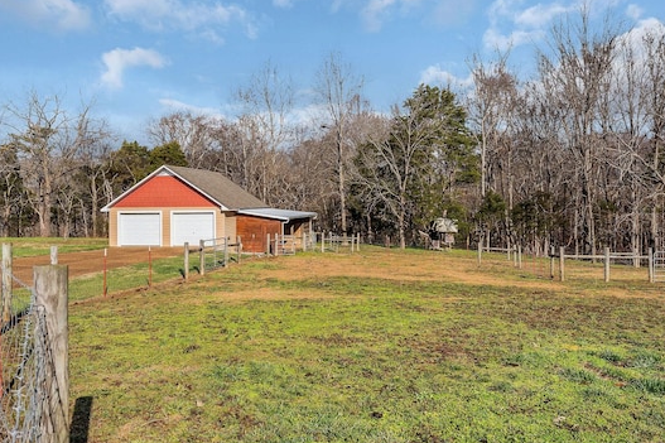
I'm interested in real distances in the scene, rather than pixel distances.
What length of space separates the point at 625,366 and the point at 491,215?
32141 millimetres

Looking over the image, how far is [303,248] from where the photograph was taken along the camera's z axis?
30736mm

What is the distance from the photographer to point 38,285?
3.24 meters

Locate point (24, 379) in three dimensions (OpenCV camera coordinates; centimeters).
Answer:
(-389, 200, 618)

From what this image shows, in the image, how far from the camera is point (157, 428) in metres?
4.77

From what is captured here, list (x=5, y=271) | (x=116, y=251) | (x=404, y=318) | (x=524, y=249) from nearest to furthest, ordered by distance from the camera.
(x=5, y=271)
(x=404, y=318)
(x=116, y=251)
(x=524, y=249)

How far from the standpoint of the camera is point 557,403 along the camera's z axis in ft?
16.6

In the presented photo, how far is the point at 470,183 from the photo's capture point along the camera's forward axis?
138 ft

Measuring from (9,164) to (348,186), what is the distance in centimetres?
3081

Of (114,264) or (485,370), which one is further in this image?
(114,264)

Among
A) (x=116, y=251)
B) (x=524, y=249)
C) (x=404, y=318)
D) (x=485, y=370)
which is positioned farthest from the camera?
(x=524, y=249)

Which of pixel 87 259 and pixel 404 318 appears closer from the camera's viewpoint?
pixel 404 318

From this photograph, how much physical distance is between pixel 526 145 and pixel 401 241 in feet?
50.1

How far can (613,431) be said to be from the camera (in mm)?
4387

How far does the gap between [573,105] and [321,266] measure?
23273mm

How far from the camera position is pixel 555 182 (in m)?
39.3

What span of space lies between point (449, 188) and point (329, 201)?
12.9 metres

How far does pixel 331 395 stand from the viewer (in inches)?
215

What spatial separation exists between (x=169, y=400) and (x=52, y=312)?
8.96ft

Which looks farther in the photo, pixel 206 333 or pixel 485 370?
pixel 206 333

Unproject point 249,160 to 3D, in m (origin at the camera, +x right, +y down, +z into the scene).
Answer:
(-8.36, -6.13, 47.89)

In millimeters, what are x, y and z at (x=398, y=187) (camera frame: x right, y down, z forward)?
(5523, -2855, 38890)

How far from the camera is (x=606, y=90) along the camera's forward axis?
31.8 meters
